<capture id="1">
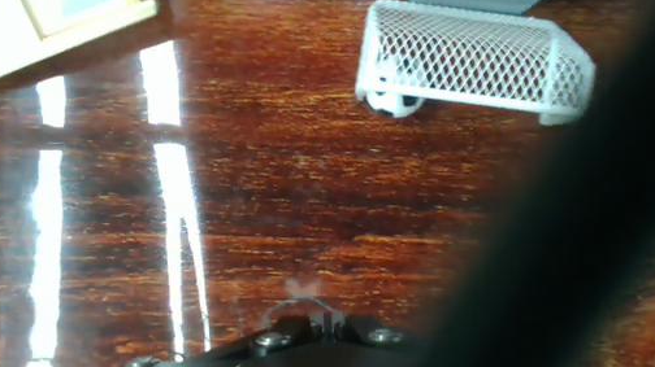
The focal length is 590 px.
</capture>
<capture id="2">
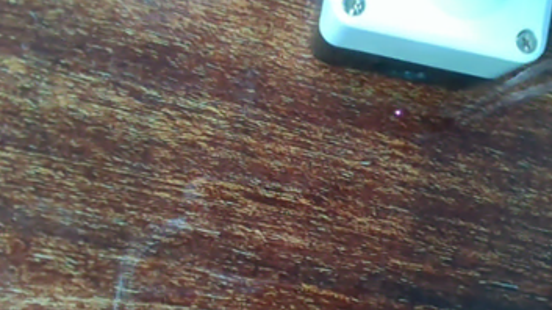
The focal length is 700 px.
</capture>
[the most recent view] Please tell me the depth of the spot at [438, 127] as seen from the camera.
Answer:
Roughly 0.295 m.
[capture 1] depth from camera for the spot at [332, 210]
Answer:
The spot at [332, 210] sits about 0.349 m away.
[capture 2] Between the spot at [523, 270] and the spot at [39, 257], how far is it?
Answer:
They're about 0.198 m apart.
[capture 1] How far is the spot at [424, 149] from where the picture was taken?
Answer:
The depth is 0.348 m.
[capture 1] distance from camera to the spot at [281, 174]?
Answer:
It's roughly 0.348 m from the lens.
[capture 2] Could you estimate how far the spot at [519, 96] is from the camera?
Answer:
The camera is 0.299 m from the spot at [519, 96].
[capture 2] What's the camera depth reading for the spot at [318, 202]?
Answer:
Depth: 0.289 m.
